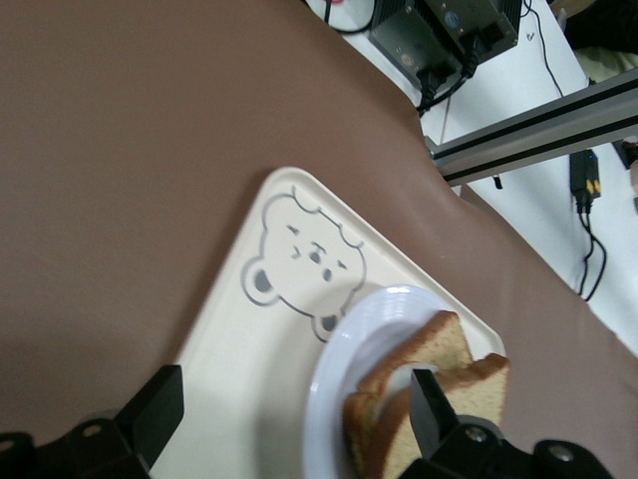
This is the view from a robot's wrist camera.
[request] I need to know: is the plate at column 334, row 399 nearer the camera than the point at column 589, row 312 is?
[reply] yes
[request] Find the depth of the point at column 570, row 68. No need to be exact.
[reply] 97 centimetres
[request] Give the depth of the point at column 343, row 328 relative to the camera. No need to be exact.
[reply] 28 centimetres
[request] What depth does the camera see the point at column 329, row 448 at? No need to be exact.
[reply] 28 centimetres
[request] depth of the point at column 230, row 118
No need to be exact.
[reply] 29 centimetres
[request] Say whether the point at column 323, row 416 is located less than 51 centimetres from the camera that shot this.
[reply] yes
